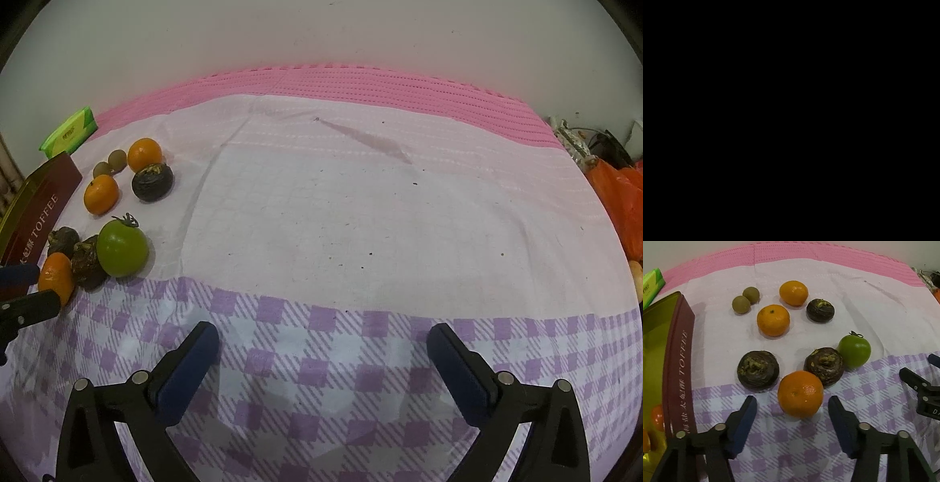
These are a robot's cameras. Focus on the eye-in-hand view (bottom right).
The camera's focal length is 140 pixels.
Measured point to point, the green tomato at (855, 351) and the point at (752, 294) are 5.8 inches apart.
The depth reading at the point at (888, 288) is 9.7 inches.
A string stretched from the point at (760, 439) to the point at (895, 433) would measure 6.0 inches.
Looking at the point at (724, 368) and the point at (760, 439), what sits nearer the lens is the point at (760, 439).
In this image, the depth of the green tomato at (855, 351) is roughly 5.3 inches.
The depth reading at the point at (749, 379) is 4.9 inches.
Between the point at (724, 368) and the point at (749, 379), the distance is 1.7 inches.
